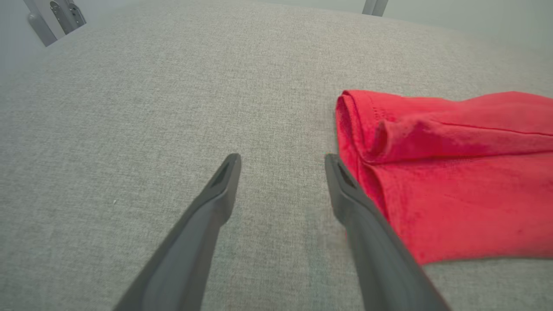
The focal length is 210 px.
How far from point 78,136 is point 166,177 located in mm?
82

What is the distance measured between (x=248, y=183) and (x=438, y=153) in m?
0.140

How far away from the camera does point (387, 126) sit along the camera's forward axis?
147 mm

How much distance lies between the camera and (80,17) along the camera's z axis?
2.356 feet

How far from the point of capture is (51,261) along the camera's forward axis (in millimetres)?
110

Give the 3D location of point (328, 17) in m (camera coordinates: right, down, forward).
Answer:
(0.078, -0.199, 0.323)

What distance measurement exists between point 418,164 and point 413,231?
5.1cm

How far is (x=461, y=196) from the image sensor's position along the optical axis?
0.460ft

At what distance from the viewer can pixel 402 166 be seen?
152 millimetres

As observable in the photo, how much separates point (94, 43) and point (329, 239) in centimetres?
32.5

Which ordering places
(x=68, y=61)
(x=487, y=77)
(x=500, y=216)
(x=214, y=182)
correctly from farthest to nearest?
1. (x=487, y=77)
2. (x=68, y=61)
3. (x=500, y=216)
4. (x=214, y=182)

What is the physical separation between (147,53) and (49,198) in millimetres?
164

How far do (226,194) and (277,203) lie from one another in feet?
0.197

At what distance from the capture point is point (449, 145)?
15.1cm

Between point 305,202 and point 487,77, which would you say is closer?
point 305,202

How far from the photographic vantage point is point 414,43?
280 mm

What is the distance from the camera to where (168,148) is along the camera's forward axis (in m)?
0.151

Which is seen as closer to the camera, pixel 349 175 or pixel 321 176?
pixel 349 175

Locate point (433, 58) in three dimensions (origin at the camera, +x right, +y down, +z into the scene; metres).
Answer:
(0.192, -0.109, 0.255)

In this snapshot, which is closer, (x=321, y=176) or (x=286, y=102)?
(x=321, y=176)

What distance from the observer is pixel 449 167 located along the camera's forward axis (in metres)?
0.152

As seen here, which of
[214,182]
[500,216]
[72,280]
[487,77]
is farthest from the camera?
[487,77]

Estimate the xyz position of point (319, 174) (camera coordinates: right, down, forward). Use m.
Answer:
(0.029, 0.019, 0.148)
